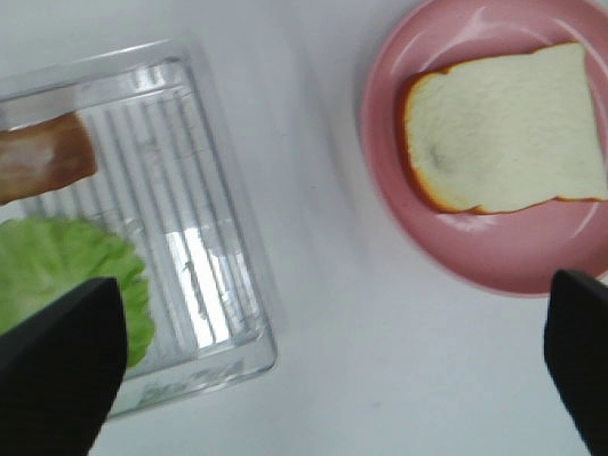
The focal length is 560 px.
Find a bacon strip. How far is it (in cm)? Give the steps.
Position in the image: (36, 159)
Endpoints: (24, 128), (35, 194)
Apparent size = √((35 − 24)² + (194 − 128)²) = 67 px
Real size ≈ 4.1 cm
Depth = focal length × real size ÷ apparent size = 560 × 4.1 ÷ 67 = 34.3 cm
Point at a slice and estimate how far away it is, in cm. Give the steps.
Position in the image: (498, 130)
Endpoints: (406, 154), (594, 120)
Apparent size = √((594 − 406)² + (154 − 120)²) = 191 px
Real size ≈ 12.9 cm
Depth = focal length × real size ÷ apparent size = 560 × 12.9 ÷ 191 = 37.8 cm
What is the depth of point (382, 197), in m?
0.349
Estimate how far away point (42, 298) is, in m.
0.328
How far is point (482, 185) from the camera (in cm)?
36.0
